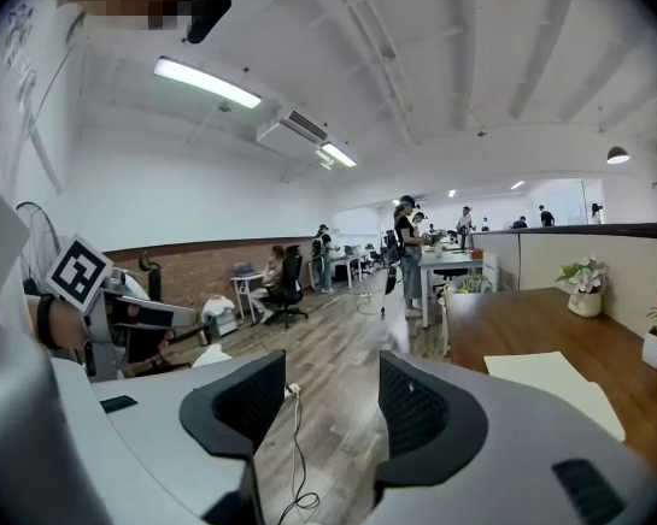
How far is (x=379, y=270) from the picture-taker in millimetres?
5754

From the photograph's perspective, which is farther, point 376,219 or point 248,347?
point 376,219

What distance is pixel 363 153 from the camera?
4.05m

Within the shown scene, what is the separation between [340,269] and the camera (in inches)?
204.14

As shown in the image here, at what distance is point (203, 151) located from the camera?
2.45 m

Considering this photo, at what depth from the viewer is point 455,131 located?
10.290 feet

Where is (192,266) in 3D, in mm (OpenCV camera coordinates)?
(-2133, 65, 2461)

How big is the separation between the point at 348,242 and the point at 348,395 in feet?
15.43

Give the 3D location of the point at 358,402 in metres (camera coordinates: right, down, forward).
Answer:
(0.204, 0.949, 1.042)

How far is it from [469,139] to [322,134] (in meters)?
3.37

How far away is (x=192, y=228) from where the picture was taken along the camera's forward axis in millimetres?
2424

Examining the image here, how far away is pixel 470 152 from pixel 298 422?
17.434 feet

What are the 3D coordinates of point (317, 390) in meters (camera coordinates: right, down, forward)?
(-0.082, 0.976, 1.213)

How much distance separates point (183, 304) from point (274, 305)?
1.43 metres

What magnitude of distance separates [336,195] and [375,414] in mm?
5008

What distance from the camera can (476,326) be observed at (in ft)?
1.51

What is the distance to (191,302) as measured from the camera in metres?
2.41

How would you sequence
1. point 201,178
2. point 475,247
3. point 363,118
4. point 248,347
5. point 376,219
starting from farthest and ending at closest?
point 376,219 > point 363,118 > point 201,178 > point 475,247 > point 248,347

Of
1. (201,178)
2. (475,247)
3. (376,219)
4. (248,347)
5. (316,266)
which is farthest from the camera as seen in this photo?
(376,219)

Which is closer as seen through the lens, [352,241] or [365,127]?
[365,127]

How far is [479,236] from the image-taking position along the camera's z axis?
203.0 cm

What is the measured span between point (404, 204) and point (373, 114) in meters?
2.09

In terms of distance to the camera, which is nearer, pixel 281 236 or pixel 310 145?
pixel 310 145
